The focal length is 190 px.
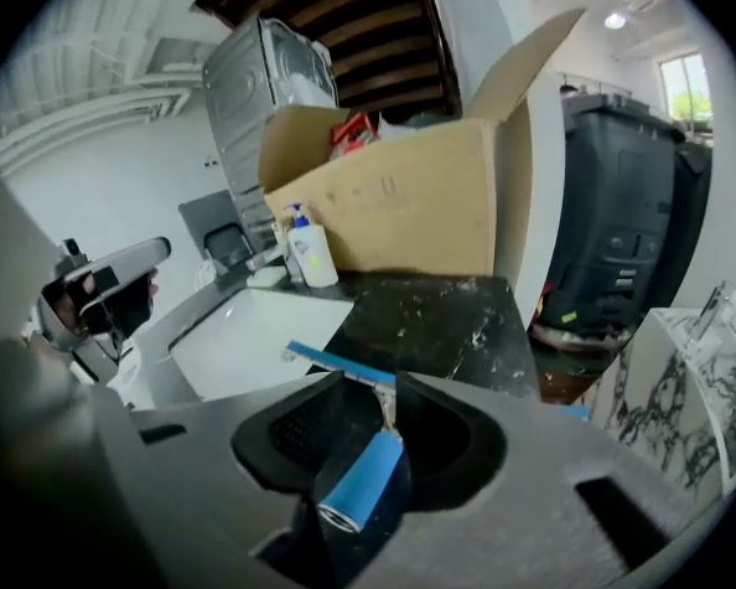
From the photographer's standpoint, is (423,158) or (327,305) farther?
(327,305)

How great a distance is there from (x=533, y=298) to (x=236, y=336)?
867 millimetres

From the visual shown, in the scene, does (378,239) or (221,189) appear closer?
(378,239)

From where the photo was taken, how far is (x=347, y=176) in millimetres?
296

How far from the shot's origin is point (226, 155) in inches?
25.39

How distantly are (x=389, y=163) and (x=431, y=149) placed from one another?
0.226 feet

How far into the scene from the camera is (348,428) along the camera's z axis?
179 mm

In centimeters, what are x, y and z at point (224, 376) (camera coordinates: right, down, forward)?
(-25.2, 14.8, 27.2)

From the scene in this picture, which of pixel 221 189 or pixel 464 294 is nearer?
pixel 464 294

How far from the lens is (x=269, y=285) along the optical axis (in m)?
0.501

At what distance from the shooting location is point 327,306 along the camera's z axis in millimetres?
377

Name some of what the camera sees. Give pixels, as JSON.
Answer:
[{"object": "handle", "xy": [361, 475]}, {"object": "blade", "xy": [332, 361]}]

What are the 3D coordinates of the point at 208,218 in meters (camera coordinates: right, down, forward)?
(-1.702, -0.779, 1.541)

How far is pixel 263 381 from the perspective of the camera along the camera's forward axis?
25.4cm

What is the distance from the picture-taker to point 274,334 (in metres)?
0.343

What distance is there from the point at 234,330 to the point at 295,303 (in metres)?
0.159

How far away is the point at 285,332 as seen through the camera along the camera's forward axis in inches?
13.38

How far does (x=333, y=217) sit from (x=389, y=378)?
0.325 meters
